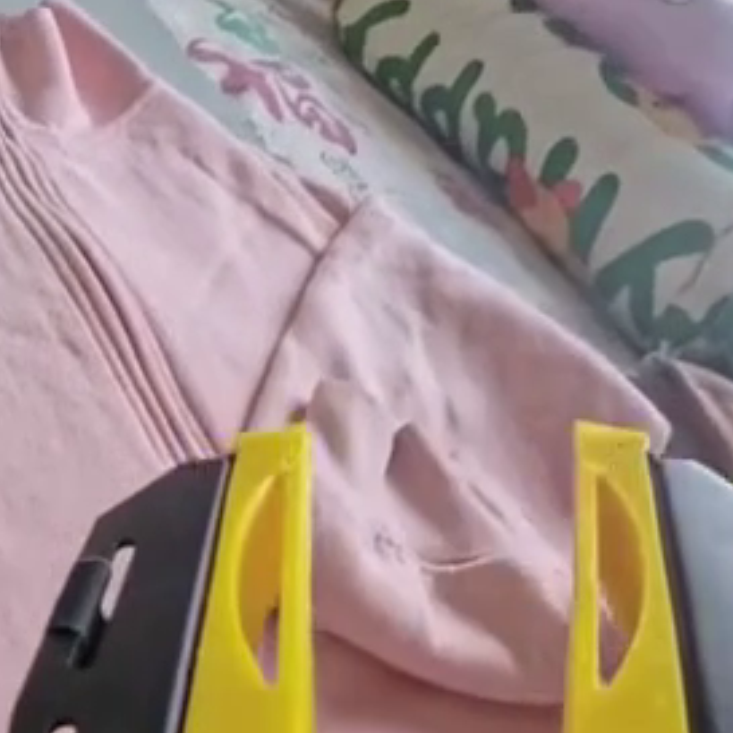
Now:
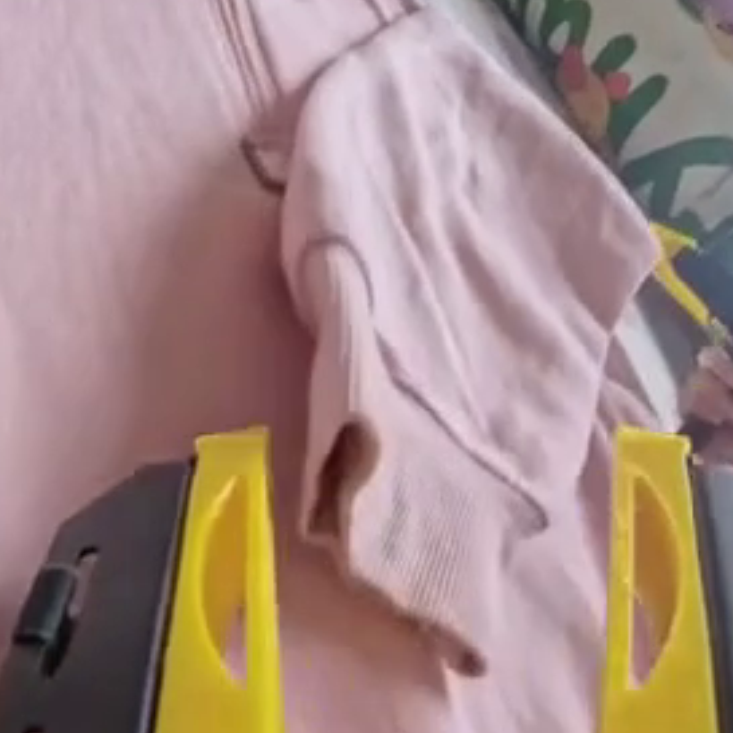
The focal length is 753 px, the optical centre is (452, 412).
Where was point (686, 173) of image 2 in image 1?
[660, 270]
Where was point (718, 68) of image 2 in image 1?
[665, 148]
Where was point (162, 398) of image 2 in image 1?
out of view
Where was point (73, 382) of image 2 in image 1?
out of view
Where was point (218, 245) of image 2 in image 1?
hidden
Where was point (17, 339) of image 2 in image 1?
out of view
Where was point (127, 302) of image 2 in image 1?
out of view
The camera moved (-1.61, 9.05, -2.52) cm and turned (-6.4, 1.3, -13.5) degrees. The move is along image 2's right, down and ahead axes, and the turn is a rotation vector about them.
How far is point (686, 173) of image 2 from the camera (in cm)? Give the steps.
Match in image 1: (660, 270)
Lens distortion: too large to triangulate
Estimated depth ≈ 88.1 cm
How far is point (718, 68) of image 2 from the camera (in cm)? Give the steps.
Match in image 1: (665, 148)
Lens distortion: too large to triangulate
Estimated depth ≈ 88.7 cm
